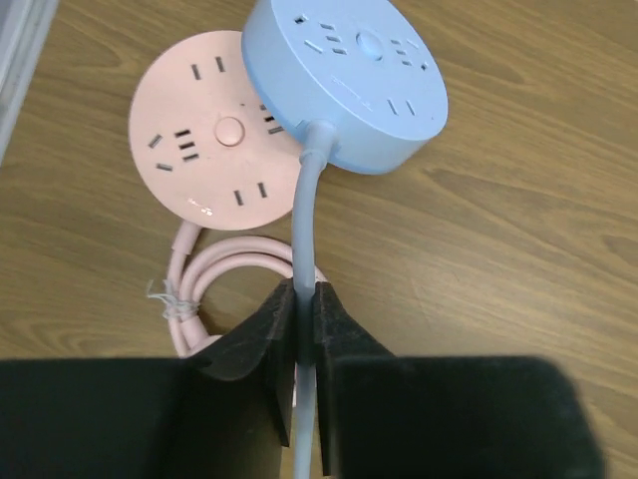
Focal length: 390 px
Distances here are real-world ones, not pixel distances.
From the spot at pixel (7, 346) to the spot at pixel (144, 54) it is 184mm.
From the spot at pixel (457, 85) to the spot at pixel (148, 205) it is 195mm.
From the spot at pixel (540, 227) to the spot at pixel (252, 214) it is 176mm.
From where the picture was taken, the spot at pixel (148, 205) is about 223mm away.
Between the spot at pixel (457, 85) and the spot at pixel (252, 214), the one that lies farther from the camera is the spot at pixel (457, 85).
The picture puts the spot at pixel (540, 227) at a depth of 240mm.
